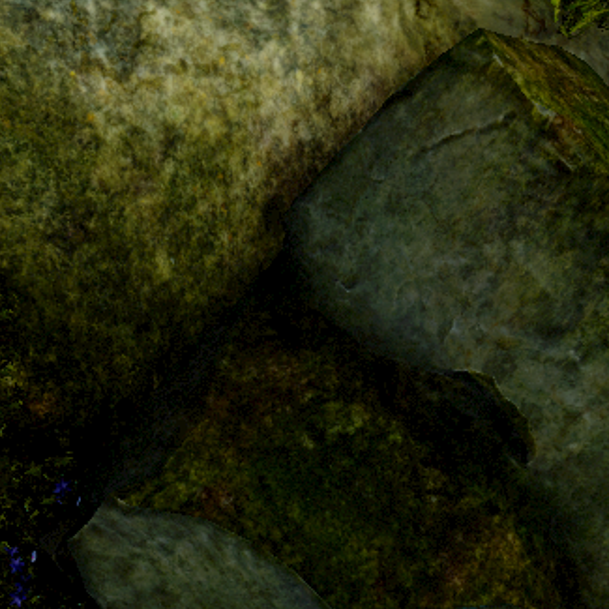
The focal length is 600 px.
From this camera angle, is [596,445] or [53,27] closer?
[596,445]

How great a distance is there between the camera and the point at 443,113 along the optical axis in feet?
14.4

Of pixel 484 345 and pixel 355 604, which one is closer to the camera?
pixel 355 604

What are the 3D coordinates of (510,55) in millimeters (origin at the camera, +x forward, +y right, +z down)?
(4423, 1373, -1628)

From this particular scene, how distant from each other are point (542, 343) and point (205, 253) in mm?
2681

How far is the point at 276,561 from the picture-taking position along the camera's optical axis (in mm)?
3524

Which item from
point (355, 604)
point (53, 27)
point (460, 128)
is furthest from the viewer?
point (53, 27)

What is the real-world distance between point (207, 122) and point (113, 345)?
75.6 inches

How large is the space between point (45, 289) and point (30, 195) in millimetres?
680

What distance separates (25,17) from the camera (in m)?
4.61

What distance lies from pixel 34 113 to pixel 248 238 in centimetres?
183

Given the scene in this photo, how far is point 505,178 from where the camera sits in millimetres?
4186

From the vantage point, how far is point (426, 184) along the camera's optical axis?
14.5 ft

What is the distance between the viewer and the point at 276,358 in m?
4.62

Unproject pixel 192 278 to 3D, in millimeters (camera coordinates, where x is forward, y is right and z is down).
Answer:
(4994, -938, -185)

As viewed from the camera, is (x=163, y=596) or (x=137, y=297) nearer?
(x=163, y=596)

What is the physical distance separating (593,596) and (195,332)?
11.9 feet

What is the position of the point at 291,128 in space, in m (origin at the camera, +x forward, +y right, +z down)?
(5.23, -0.12, -1.41)

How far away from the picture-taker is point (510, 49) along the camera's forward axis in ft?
14.8

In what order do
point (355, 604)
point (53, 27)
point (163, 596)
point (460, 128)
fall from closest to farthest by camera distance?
point (355, 604), point (163, 596), point (460, 128), point (53, 27)

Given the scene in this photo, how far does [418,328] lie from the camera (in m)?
4.51

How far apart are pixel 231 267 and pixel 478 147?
2.13 m

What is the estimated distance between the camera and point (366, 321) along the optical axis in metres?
4.77
